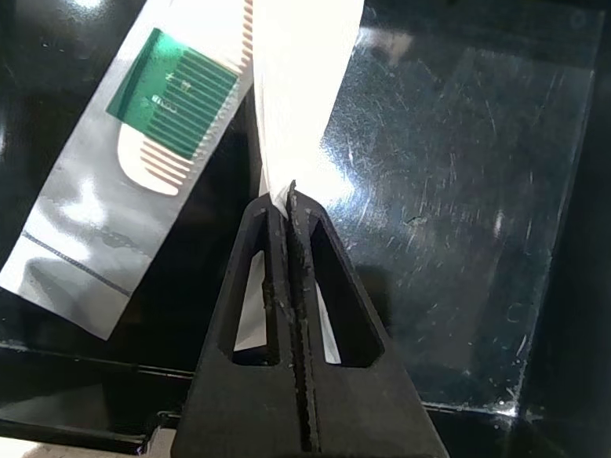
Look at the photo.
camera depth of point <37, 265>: 0.147 m
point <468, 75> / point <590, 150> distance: 0.044 m
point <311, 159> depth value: 0.155 m
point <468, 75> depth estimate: 0.164 m
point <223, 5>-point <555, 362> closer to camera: Point <223, 5>
